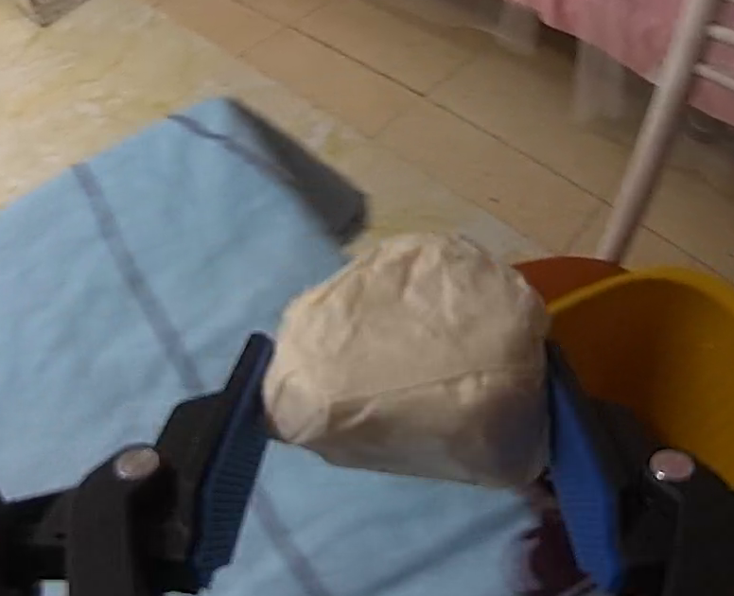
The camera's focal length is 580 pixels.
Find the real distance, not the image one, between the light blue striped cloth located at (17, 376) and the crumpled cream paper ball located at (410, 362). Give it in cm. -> 18.6cm.
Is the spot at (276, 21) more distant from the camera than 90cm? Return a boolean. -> True
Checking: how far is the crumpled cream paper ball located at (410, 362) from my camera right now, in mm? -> 108mm.
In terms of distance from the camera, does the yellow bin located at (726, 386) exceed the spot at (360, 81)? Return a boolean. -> False
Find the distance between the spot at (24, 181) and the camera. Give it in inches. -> 51.4in.
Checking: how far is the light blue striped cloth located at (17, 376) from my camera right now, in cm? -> 21.1cm.
